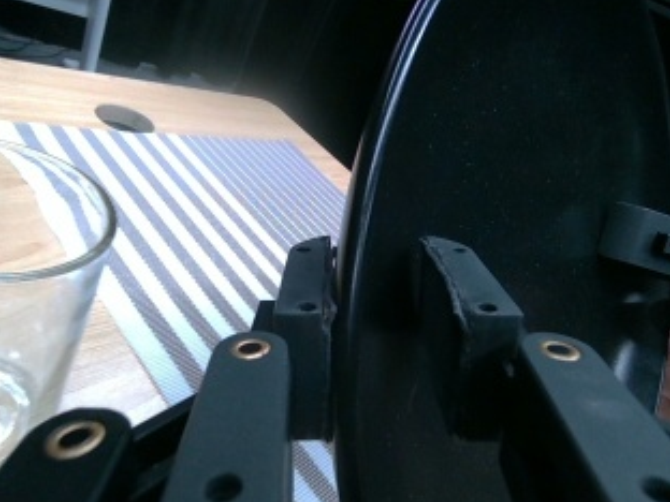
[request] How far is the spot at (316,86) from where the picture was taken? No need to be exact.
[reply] 60 inches
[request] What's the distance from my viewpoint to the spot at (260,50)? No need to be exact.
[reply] 55 inches
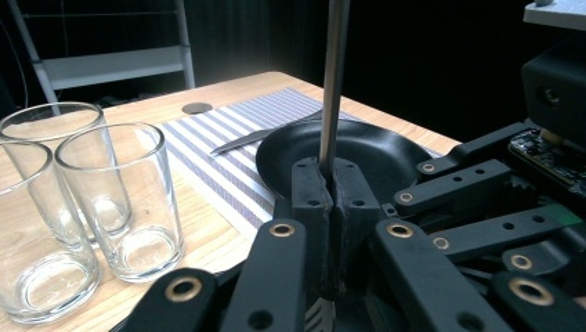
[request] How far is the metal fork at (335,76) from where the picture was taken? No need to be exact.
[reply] 3 inches
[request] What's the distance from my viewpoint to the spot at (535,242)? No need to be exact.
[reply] 4 inches
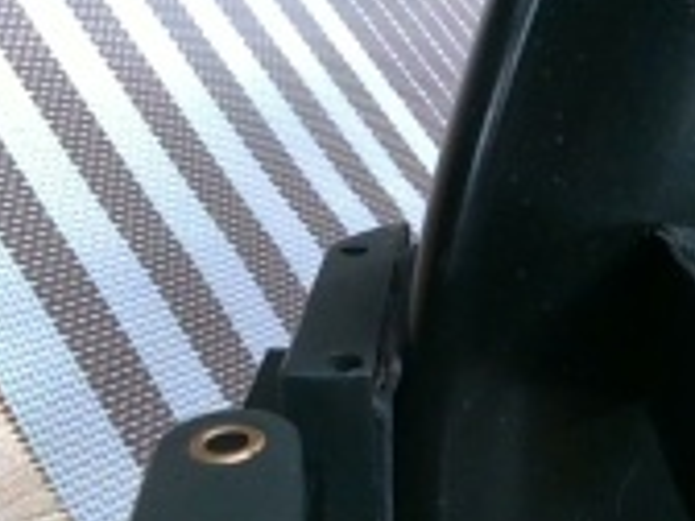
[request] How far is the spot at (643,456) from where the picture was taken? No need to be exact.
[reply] 4 inches
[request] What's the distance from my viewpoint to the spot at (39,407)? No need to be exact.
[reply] 6 inches
